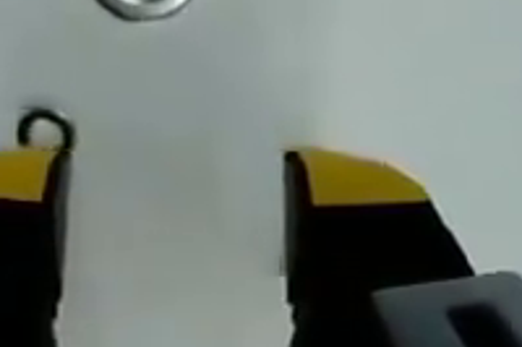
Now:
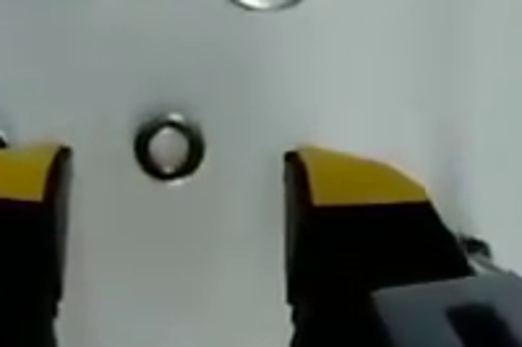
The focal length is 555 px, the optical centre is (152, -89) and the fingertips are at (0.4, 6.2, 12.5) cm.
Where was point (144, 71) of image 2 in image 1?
[30, 70]
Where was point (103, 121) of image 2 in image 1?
out of view
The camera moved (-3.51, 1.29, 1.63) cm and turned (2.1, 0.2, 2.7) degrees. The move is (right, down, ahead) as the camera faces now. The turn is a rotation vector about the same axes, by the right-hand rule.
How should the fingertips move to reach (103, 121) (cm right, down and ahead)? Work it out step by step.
In image 1: out of view, so can't triangulate
Estimated depth ≈ 14.6 cm
Right of the camera ≈ -1.4 cm
Down from the camera ≈ 5.8 cm
Offset = (right, down, depth) − fingertips = (-1.4, 5.8, 14.6) − (0.4, 6.2, 12.5) = (-1.8, -0.4, 2.1) cm
Is that point where the fingertips would close? no
